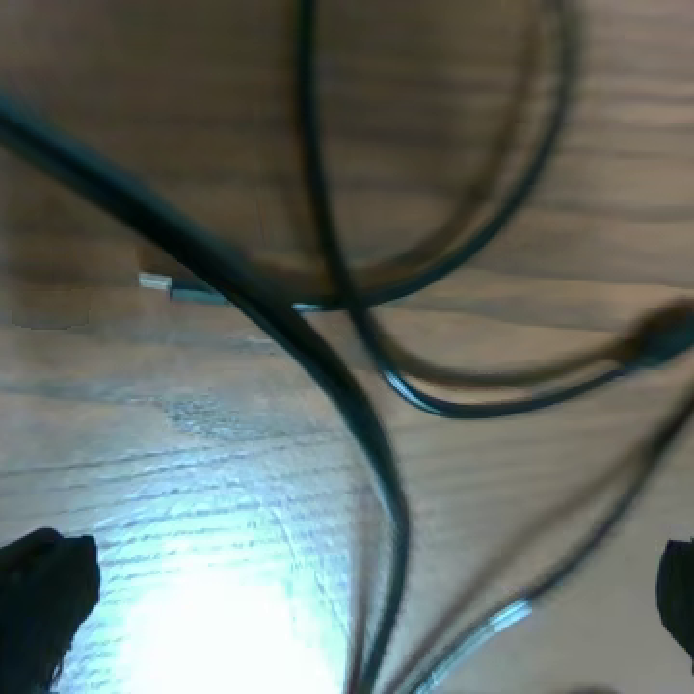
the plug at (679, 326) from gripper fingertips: 13.1 cm.
